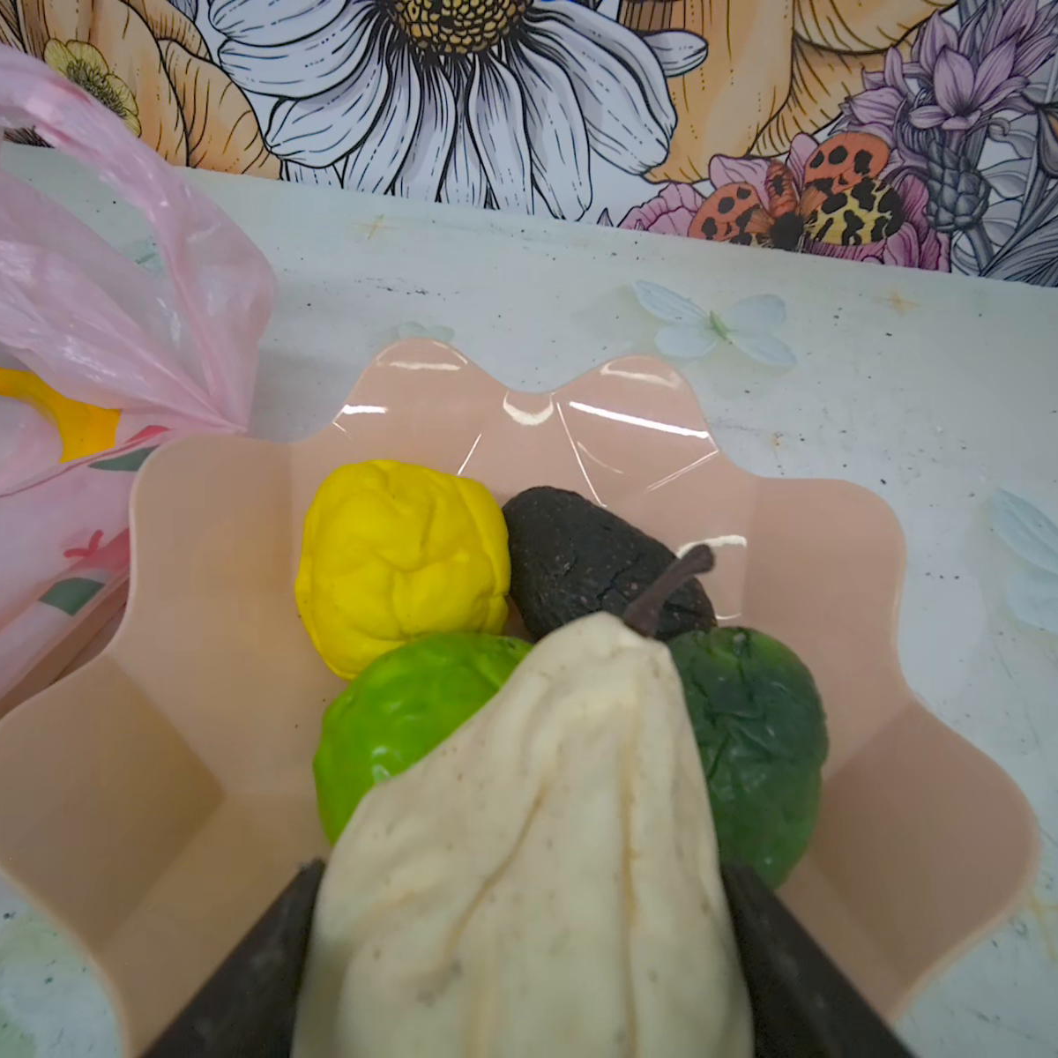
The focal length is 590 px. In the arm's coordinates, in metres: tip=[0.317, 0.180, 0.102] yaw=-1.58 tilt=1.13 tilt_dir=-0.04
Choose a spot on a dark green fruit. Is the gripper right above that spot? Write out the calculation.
Dark green fruit: pixel (759, 733)
Where the gripper would land: (517, 900)
Gap right in the picture ≈ 0.058 m
Gap up in the picture ≈ 0.037 m
Picture right, in the arm's axes = (cos(yaw), sin(yaw)) = (cos(-1.58), sin(-1.58)) = (-0.009, -1.000)
Picture up, in the arm's axes = (-sin(yaw), cos(yaw)) = (1.000, -0.009)
Move = gap right × picture right + gap up × picture up = 0.058 × (-0.009, -1.000) + 0.037 × (1.000, -0.009) = (0.036, -0.058) m
Target = tip + move = (0.317, 0.180) + (0.036, -0.058) = (0.353, 0.122) m
Length of the move = √(0.036² + (-0.058)²) = 0.068 m
Lined up (within 0.02 m)? 0.068 ≥ 0.02, so no
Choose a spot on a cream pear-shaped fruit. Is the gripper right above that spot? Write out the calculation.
Cream pear-shaped fruit: pixel (547, 778)
Where the gripper would land: (517, 900)
Gap right in the picture ≈ 0.003 m
Gap up in the picture ≈ 0.009 m
Picture right, in the arm's axes = (cos(yaw), sin(yaw)) = (cos(-1.58), sin(-1.58)) = (-0.009, -1.000)
Picture up, in the arm's axes = (-sin(yaw), cos(yaw)) = (1.000, -0.009)
Move = gap right × picture right + gap up × picture up = 0.003 × (-0.009, -1.000) + 0.009 × (1.000, -0.009) = (0.009, -0.003) m
Target = tip + move = (0.317, 0.180) + (0.009, -0.003) = (0.326, 0.177) m
Length of the move = √(0.009² + (-0.003)²) = 0.009 m
Lined up (within 0.02 m)? 0.009 < 0.02, so yes
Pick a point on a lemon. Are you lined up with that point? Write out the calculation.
Lemon: pixel (402, 557)
Where the gripper would land: (517, 900)
Gap right in the picture ≈ -0.032 m
Gap up in the picture ≈ 0.086 m
Picture right, in the arm's axes = (cos(yaw), sin(yaw)) = (cos(-1.58), sin(-1.58)) = (-0.009, -1.000)
Picture up, in the arm's axes = (-sin(yaw), cos(yaw)) = (1.000, -0.009)
Move = gap right × picture right + gap up × picture up = -0.032 × (-0.009, -1.000) + 0.086 × (1.000, -0.009) = (0.086, 0.031) m
Target = tip + move = (0.317, 0.180) + (0.086, 0.031) = (0.403, 0.211) m
Length of the move = √(0.086² + 0.031²) = 0.091 m
Lined up (within 0.02 m)? 0.091 ≥ 0.02, so no
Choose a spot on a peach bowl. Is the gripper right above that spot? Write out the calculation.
Peach bowl: pixel (519, 405)
Where the gripper would land: (517, 900)
Gap right in the picture ≈ 0.003 m
Gap up in the picture ≈ 0.177 m
Picture right, in the arm's axes = (cos(yaw), sin(yaw)) = (cos(-1.58), sin(-1.58)) = (-0.009, -1.000)
Picture up, in the arm's axes = (-sin(yaw), cos(yaw)) = (1.000, -0.009)
Move = gap right × picture right + gap up × picture up = 0.003 × (-0.009, -1.000) + 0.177 × (1.000, -0.009) = (0.177, -0.005) m
Target = tip + move = (0.317, 0.180) + (0.177, -0.005) = (0.494, 0.175) m
Length of the move = √(0.177² + (-0.005)²) = 0.177 m
Lined up (within 0.02 m)? 0.177 ≥ 0.02, so no
